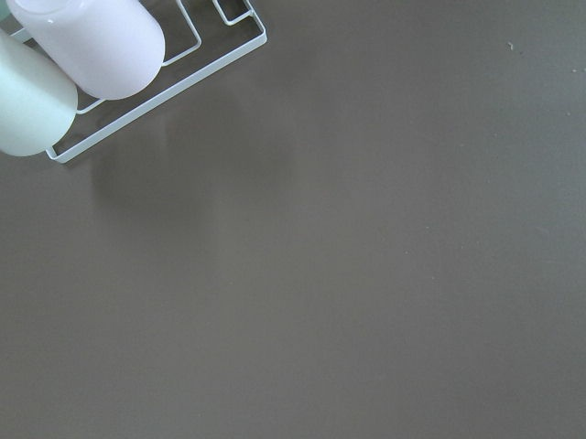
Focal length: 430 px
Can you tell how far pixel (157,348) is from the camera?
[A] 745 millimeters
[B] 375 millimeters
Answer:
B
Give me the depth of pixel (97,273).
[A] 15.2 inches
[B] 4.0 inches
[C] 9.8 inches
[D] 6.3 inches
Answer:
A
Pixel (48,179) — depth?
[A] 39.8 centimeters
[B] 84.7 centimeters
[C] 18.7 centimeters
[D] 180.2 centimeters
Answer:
A
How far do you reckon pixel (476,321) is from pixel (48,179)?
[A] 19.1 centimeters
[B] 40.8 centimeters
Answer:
B
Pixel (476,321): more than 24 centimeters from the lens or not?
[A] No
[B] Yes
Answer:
B
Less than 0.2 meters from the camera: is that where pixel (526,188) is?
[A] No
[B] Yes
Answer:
A
